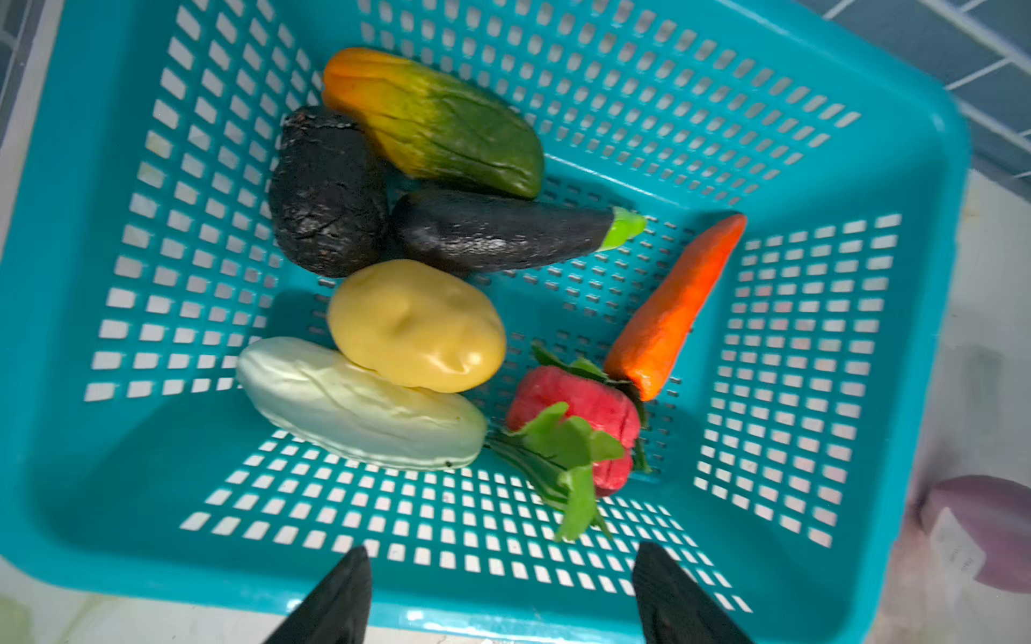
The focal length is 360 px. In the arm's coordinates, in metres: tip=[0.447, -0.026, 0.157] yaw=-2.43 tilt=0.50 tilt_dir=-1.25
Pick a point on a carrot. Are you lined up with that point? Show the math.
Carrot: at (642, 354)
Spot straight below the gripper: (459, 453)
Error right in the image: about 0.111 m
Error up in the image: about 0.049 m
Image right, in the arm's axes = (cos(yaw), sin(yaw)) = (cos(-2.43), sin(-2.43)) = (-0.757, -0.653)
Image up, in the arm's axes = (-sin(yaw), cos(yaw)) = (0.653, -0.757)
Move = error right * image right + error up * image up = 0.111 * (-0.757, -0.653) + 0.049 * (0.653, -0.757) = (-0.052, -0.110) m
Goal = tip + move = (0.447, -0.026) + (-0.052, -0.110) = (0.395, -0.136) m
Length of the move = sqrt((-0.052)^2 + (-0.110)^2) = 0.122 m
Lined up (within 0.02 m)? 0.122 >= 0.02, so no
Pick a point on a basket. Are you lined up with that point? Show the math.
Basket: at (703, 108)
Spot straight below the gripper: (459, 453)
Error right in the image: about 0.122 m
Error up in the image: about 0.168 m
Image right, in the arm's axes = (cos(yaw), sin(yaw)) = (cos(-2.43), sin(-2.43)) = (-0.757, -0.653)
Image up, in the arm's axes = (-sin(yaw), cos(yaw)) = (0.653, -0.757)
Move = error right * image right + error up * image up = 0.122 * (-0.757, -0.653) + 0.168 * (0.653, -0.757) = (0.017, -0.207) m
Goal = tip + move = (0.447, -0.026) + (0.017, -0.207) = (0.464, -0.233) m
Length of the move = sqrt(0.017^2 + (-0.207)^2) = 0.208 m
Lined up (within 0.02 m)? 0.208 >= 0.02, so no
